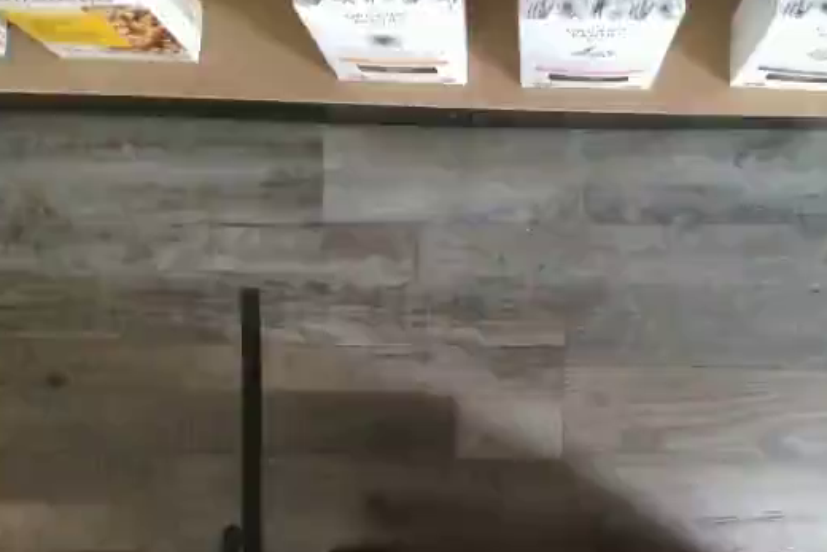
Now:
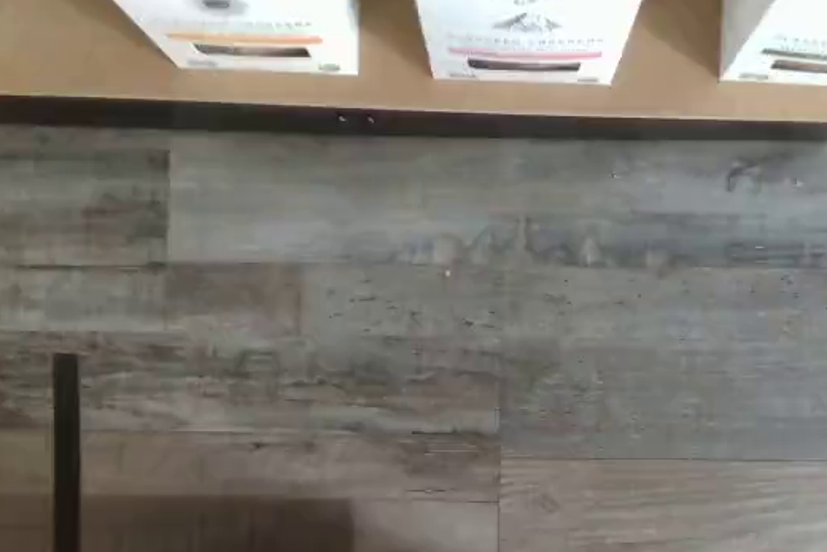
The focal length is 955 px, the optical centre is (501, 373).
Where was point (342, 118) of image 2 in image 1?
[452, 115]
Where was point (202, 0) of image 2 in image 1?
[374, 37]
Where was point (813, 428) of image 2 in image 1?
[797, 344]
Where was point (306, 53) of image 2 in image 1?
[435, 70]
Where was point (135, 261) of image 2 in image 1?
[300, 221]
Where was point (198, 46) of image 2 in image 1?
[359, 66]
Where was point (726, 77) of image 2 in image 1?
[734, 84]
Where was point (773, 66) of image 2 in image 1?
[767, 77]
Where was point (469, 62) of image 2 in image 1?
[549, 76]
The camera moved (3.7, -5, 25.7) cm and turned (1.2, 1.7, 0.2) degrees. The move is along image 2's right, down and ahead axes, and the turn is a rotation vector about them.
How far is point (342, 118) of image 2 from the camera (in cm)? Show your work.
Same point in image 1: (452, 115)
Lens distortion: small
With the camera's turn undone = (452, 115) rotated by (-1.2, -1.7, -0.2) degrees = (423, 136)
Shift in x = 423 - 342 = 81 px
Pixels from centre = 423 - 501 = -78 px
Depth = (focal length · move right - pixels from centre · move ahead) / shift = (955 · 3.7 - (-78) · 25.7) / 81 = (3533.5 - (-2004.6)) / 81 = 5538.1 / 81 = 68.4 cm
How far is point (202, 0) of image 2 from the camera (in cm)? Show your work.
Same point in image 1: (374, 37)
Lens distortion: small
With the camera's turn undone = (374, 37) rotated by (-1.2, -1.7, -0.2) degrees = (345, 58)
Shift in x = 345 - 202 = 143 px
Pixels from centre = 345 - 501 = -156 px
Depth = (focal length · move right - pixels from centre · move ahead) / shift = (955 · 3.7 - (-156) · 25.7) / 143 = (3533.5 - (-4009.2)) / 143 = 7542.7 / 143 = 52.7 cm
